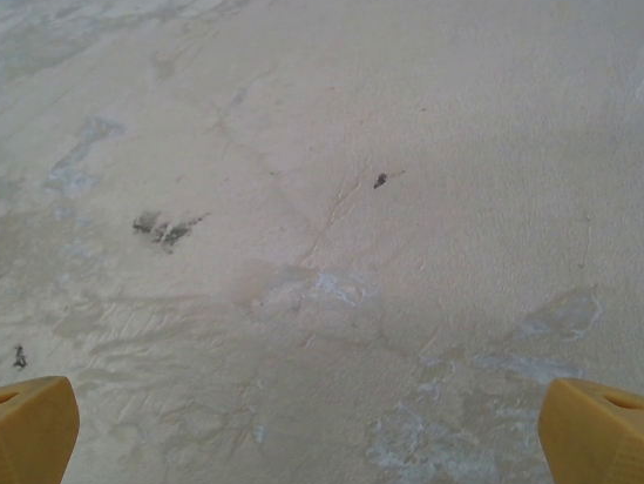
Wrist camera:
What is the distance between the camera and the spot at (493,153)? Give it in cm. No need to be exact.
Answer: I'd estimate 20 centimeters.
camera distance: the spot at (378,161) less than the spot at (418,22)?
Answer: Yep.
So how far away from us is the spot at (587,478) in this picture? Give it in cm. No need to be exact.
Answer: Around 8 centimeters.
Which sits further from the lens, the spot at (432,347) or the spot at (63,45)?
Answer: the spot at (63,45)
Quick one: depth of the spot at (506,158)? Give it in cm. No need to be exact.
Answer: Looks like 20 centimeters.
